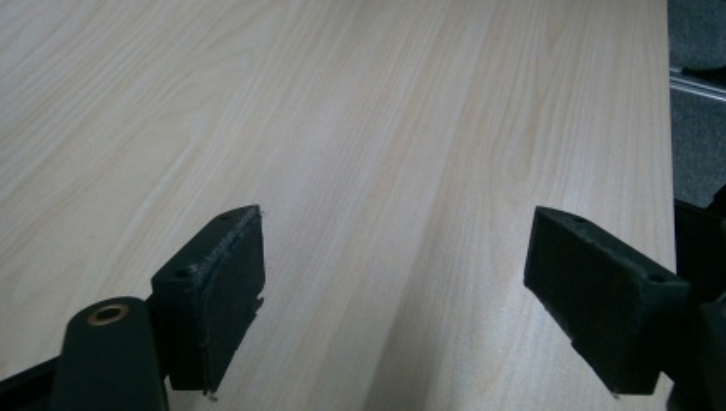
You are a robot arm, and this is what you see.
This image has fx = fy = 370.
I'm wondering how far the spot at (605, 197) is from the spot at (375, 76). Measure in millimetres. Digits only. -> 132
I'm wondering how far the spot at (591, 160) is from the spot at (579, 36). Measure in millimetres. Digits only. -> 94
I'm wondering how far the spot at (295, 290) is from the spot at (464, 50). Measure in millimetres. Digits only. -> 169
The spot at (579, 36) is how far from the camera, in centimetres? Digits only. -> 22.7
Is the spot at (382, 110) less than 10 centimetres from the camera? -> Nope
